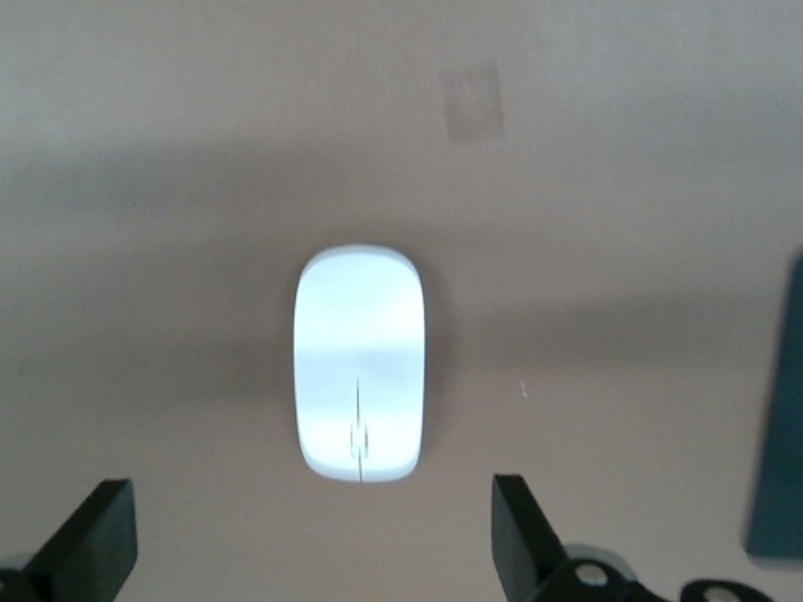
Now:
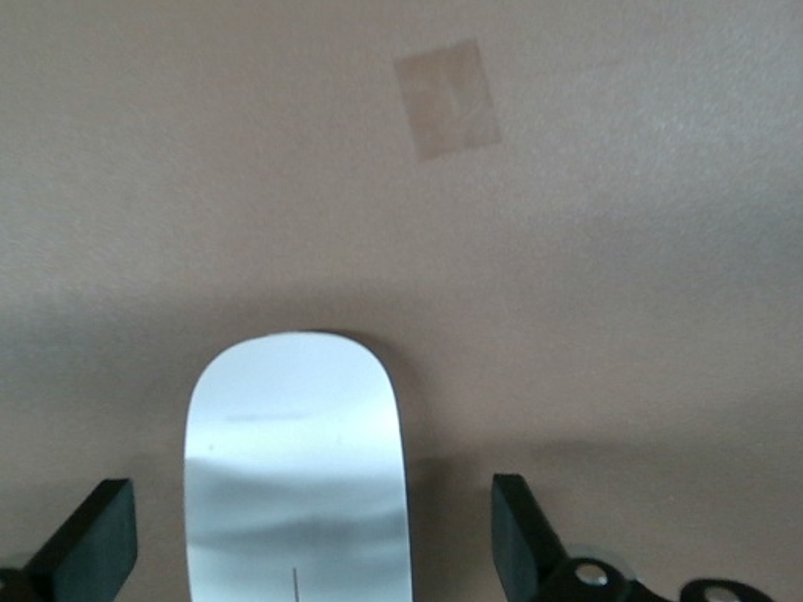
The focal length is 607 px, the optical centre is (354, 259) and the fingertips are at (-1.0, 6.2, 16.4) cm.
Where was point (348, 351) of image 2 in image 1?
[400, 267]
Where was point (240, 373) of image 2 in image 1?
[328, 279]
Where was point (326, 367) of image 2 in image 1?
[382, 278]
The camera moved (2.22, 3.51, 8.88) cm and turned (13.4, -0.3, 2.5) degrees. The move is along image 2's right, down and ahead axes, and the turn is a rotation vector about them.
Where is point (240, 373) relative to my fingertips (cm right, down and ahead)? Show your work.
In image 1: (328, 279)
Lens distortion: small
Without the rotation = (328, 279) rotated by (-13.4, 0.3, -2.5) degrees = (334, 426)
Disparity in x = 334 - 240 = 94 px
Pixels from centre = 334 - 354 = -20 px
Depth = (focal length × move right - pixels from centre × move ahead) / disparity = (607 × 2.22 - (-20) × 8.88) / 94 = (1347.54 - (-177.6)) / 94 = 1525.14 / 94 = 16.2 cm
Right of the camera = (x - centre x) × depth / focal length = (240 - 354) × 16.2 / 607 = -3.0 cm
Down from the camera = (y - centre y) × depth / focal length = (373 - 259) × 16.2 / 607 = 3.0 cm
From the fingertips = (right, down, depth) - fingertips = (-3.0, 3.0, 16.2) - (-1.0, 6.2, 16.4) = (-2.0, -3.2, -0.2) cm
Between the fingers? no
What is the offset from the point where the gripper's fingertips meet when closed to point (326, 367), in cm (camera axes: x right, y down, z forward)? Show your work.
In image 1: (382, 278)
Lens distortion: small
Without the rotation = (382, 278) rotated by (-13.4, 0.3, -2.5) degrees = (390, 422)
Disparity in x = 390 - 326 = 64 px
Pixels from centre = 390 - 354 = 36 px
Depth = (focal length × move right - pixels from centre × move ahead) / disparity = (607 × 2.22 - 36 × 8.88) / 64 = (1347.54 - 319.68) / 64 = 1027.86 / 64 = 16.1 cm
Right of the camera = (x - centre x) × depth / focal length = (326 - 354) × 16.1 / 607 = -0.7 cm
Down from the camera = (y - centre y) × depth / focal length = (367 - 259) × 16.1 / 607 = 2.9 cm
From the fingertips = (right, down, depth) - fingertips = (-0.7, 2.9, 16.1) - (-1.0, 6.2, 16.4) = (0.3, -3.3, -0.3) cm
Between the fingers? no
